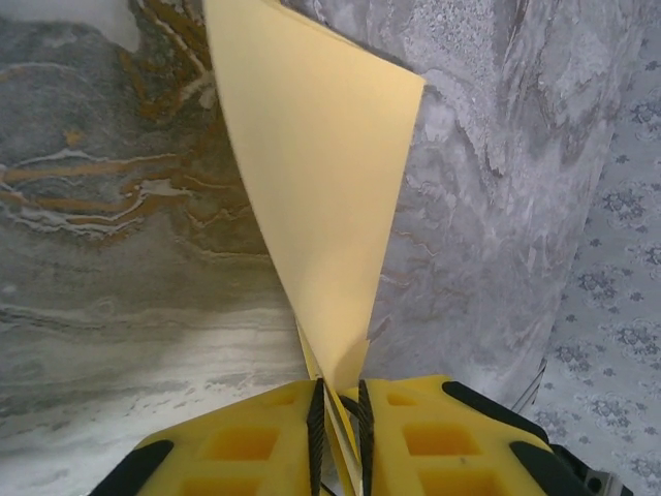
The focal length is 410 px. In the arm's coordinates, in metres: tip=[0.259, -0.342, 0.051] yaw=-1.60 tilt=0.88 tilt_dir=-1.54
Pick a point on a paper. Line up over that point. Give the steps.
Paper: at (320, 113)
Spot straight below the gripper: (239, 340)
Gap right in the image ≈ 0.026 m
Gap up in the image ≈ 0.060 m
Image right, in the arm's axes = (cos(yaw), sin(yaw)) = (cos(-1.60), sin(-1.60)) = (-0.029, -1.000)
Image up, in the arm's axes = (-sin(yaw), cos(yaw)) = (1.000, -0.029)
Move = gap right * image right + gap up * image up = 0.026 * (-0.029, -1.000) + 0.060 * (1.000, -0.029) = (0.059, -0.028) m
New position = tip + move = (0.259, -0.342) + (0.059, -0.028) = (0.318, -0.370) m
Distance to move = sqrt(0.059^2 + (-0.028)^2) = 0.065 m
Already lined up (within 0.02 m)? 0.065 >= 0.02, so no
